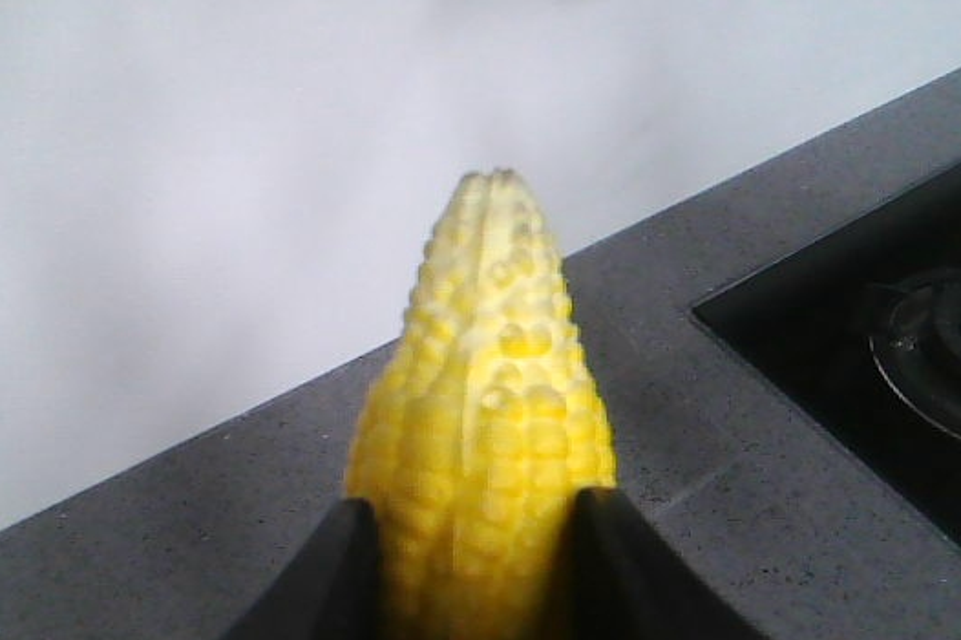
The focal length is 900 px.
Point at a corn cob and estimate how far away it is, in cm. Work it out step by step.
Position in the image: (483, 430)
Edge pixels: (346, 488), (580, 488)
Size in the image = 580 - 346 = 234 px
Physical size ~ 3.0 cm
Distance = focal length * physical size / size in the image = 900 * 3.0 / 234 = 11.5 cm
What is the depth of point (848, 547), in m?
0.571
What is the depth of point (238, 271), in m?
0.557
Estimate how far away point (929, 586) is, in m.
0.552
